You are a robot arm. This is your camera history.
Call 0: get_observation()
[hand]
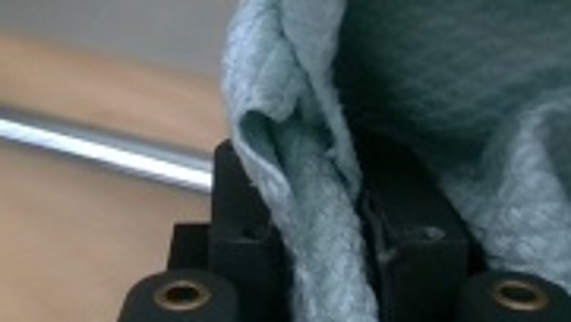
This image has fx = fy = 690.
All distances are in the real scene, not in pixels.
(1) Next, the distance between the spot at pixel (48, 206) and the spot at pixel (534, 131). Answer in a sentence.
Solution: It comes to 9.3 centimeters.
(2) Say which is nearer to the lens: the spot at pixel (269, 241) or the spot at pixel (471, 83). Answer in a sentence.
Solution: That's the spot at pixel (269, 241).
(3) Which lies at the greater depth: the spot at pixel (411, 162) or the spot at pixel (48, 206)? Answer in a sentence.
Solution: My answer is the spot at pixel (48, 206).
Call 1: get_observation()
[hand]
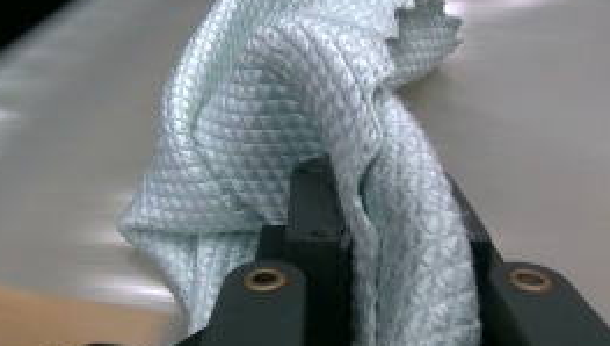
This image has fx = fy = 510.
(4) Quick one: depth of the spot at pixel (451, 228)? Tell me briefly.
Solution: Somewhere near 7.3 centimeters.
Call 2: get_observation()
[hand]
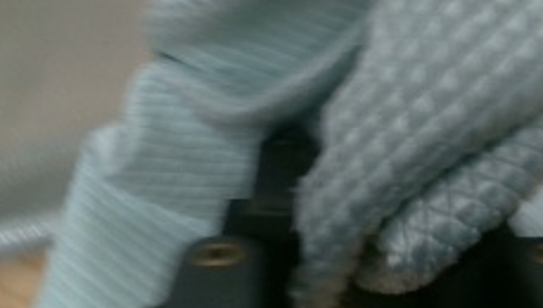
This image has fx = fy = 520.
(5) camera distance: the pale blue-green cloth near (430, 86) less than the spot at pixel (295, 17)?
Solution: Yes
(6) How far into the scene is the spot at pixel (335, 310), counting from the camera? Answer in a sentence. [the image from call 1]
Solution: Its depth is about 7.8 centimeters.
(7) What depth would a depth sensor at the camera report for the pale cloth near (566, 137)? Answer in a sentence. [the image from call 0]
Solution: I'd estimate 9.5 centimeters.
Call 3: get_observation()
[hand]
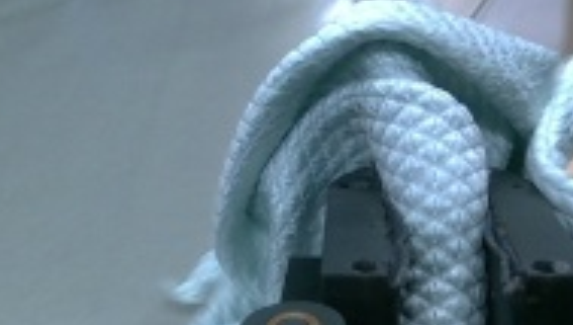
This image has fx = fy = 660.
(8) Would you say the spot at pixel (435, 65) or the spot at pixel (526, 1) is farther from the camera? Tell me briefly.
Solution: Looks like the spot at pixel (526, 1).
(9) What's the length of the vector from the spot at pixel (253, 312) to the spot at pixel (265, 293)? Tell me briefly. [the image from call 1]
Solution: 0.4 centimeters or so.
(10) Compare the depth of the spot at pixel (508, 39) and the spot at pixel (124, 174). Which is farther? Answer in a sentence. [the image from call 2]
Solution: The spot at pixel (124, 174) is more distant.
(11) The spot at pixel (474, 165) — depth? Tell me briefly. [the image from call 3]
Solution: Roughly 8.9 centimeters from the viewpoint.
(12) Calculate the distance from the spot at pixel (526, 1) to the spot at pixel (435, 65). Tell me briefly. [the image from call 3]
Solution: Close to 253.3 centimeters.
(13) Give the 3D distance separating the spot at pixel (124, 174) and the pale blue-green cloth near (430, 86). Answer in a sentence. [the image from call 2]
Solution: I'd say 6.0 centimeters.
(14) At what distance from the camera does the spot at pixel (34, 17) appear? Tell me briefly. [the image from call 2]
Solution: Approximately 17.3 centimeters.
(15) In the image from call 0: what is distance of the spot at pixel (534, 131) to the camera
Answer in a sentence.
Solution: It's 9.6 centimeters away.
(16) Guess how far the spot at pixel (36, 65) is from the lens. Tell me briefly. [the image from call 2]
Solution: Approximately 16.3 centimeters.
